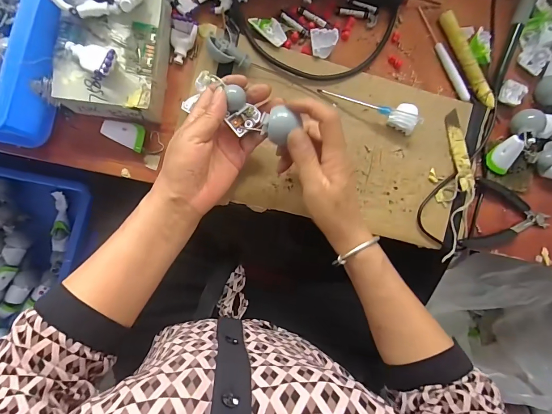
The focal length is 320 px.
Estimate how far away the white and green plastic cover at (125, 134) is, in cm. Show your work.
Opposite edges: (102, 123), (143, 143)
Actual span across the line of sight ≈ 5.1 cm
Apparent span = √((143 − 102)² + (143 − 123)²) = 46 px
Depth = focal length × actual span ÷ apparent span = 320 × 5.1 ÷ 46 = 35.5 cm
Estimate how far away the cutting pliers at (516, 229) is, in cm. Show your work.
Opposite edges: (458, 245), (548, 216)
Actual span across the line of sight ≈ 12.0 cm
Apparent span = √((548 − 458)² + (245 − 216)²) = 95 px
Depth = focal length × actual span ÷ apparent span = 320 × 12.0 ÷ 95 = 40.4 cm
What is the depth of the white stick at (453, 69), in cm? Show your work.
Opposite edges: (437, 42), (467, 102)
Actual span across the line of sight ≈ 8.4 cm
Apparent span = √((467 − 437)² + (102 − 42)²) = 67 px
Depth = focal length × actual span ÷ apparent span = 320 × 8.4 ÷ 67 = 40.1 cm
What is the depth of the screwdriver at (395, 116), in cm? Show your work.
Opposite edges: (317, 89), (409, 134)
Actual span across the line of sight ≈ 12.2 cm
Apparent span = √((409 − 317)² + (134 − 89)²) = 102 px
Depth = focal length × actual span ÷ apparent span = 320 × 12.2 ÷ 102 = 38.3 cm
